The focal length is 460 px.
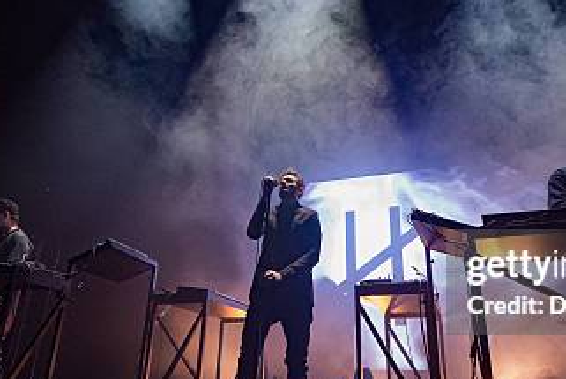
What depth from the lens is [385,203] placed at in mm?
6139

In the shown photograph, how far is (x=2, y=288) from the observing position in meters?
3.60

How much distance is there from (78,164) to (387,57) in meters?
4.86

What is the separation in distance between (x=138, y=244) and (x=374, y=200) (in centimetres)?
355

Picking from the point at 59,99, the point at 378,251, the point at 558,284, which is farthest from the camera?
the point at 59,99

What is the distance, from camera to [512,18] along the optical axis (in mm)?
5624

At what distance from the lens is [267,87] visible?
707cm

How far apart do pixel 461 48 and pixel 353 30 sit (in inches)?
63.7

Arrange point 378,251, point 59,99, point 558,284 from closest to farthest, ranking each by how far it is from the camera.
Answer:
point 558,284, point 378,251, point 59,99

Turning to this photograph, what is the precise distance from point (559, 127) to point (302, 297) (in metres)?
4.08

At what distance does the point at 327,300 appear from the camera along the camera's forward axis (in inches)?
237

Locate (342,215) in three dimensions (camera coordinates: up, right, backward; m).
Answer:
(-0.36, 0.86, -6.35)

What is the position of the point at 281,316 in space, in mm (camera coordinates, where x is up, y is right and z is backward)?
(-890, 11, -3338)

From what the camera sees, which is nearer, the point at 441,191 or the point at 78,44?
the point at 441,191

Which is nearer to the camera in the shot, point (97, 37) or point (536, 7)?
point (536, 7)

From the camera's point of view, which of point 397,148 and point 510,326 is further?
point 397,148

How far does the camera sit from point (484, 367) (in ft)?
5.78

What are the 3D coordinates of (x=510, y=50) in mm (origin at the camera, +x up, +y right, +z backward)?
(1856, 3036, -5640)

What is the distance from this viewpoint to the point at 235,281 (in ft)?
21.4

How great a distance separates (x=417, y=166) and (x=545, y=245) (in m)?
4.60

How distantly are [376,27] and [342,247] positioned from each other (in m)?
3.30

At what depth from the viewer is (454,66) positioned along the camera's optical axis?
241 inches

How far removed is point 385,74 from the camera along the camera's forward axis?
6594 millimetres
